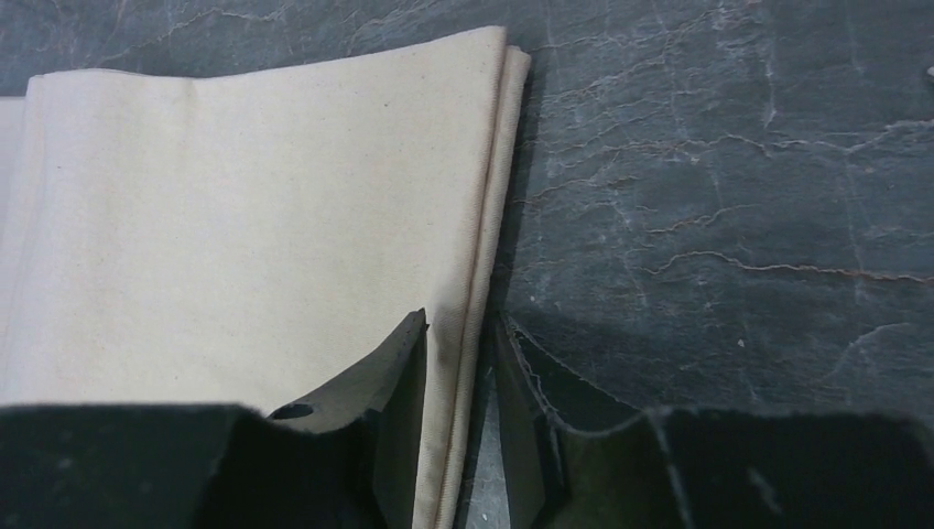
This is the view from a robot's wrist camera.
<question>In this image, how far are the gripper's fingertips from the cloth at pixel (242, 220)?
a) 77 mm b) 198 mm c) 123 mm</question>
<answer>c</answer>
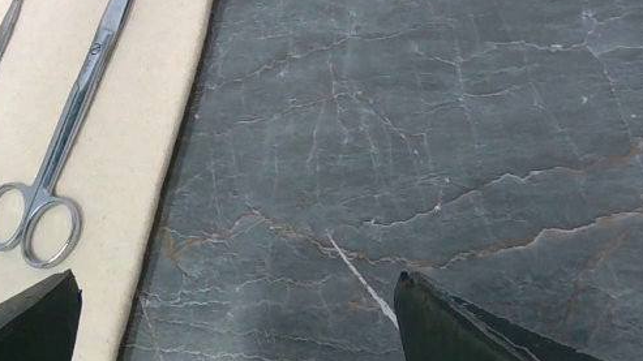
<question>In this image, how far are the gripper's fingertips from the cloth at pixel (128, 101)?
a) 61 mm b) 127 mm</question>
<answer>b</answer>
